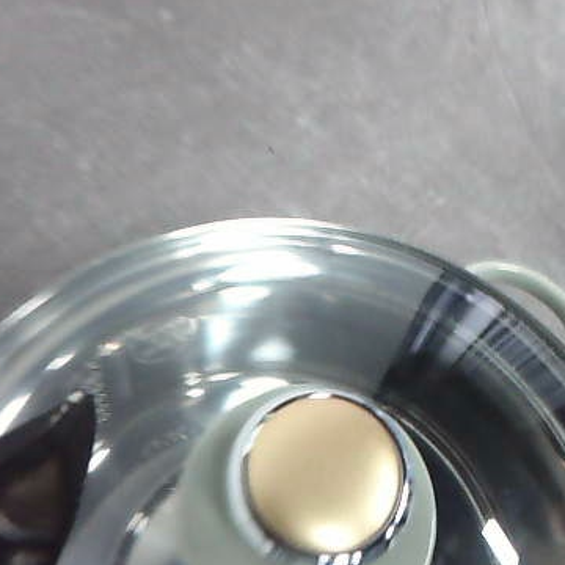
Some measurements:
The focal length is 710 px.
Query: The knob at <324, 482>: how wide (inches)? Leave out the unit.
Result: 1.6
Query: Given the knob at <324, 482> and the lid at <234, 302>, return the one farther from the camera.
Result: lid
